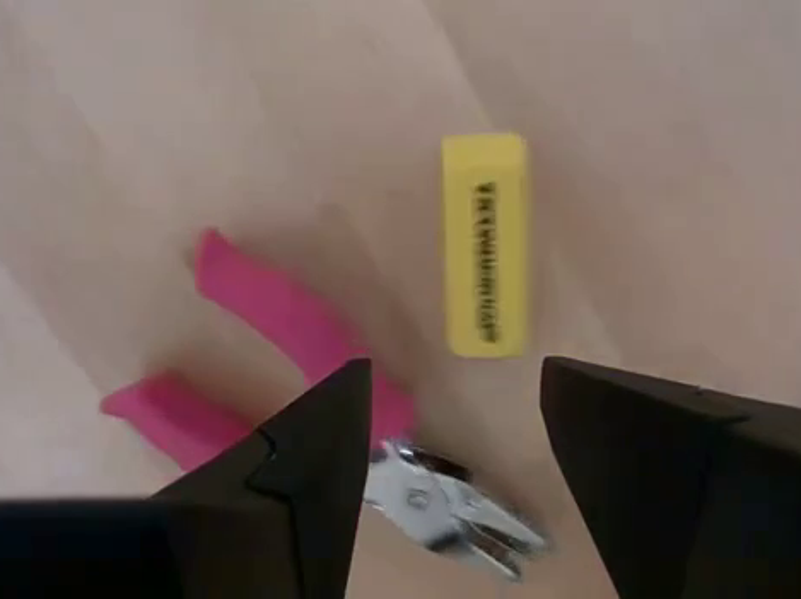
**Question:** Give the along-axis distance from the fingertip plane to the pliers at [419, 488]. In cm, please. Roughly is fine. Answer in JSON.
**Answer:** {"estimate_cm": 3}

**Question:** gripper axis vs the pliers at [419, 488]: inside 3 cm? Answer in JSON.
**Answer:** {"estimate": false}

